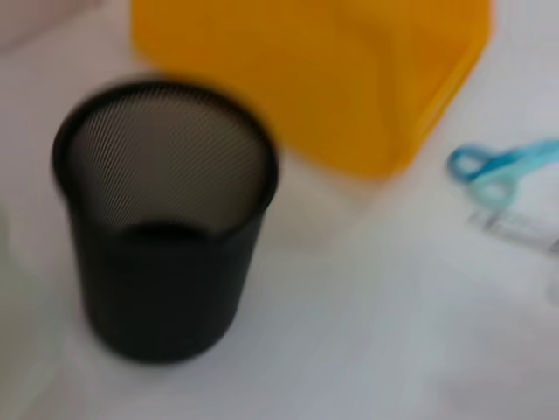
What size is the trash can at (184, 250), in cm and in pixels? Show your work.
Real span ≈ 12.9 cm
Edge pixels: (146, 80), (207, 348)
Span in the image = √((207 - 146)² + (348 - 80)²) = 275 px
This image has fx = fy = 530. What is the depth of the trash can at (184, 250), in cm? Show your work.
Depth = focal length · real span / span in the image = 530 · 12.9 / 275 = 24.9 cm
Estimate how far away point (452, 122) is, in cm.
40.0
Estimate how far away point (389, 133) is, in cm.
29.5
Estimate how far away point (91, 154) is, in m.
0.21
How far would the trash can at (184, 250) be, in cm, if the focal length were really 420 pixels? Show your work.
Depth = focal length · real span / span in the image = 420 · 12.9 / 275 = 19.7 cm
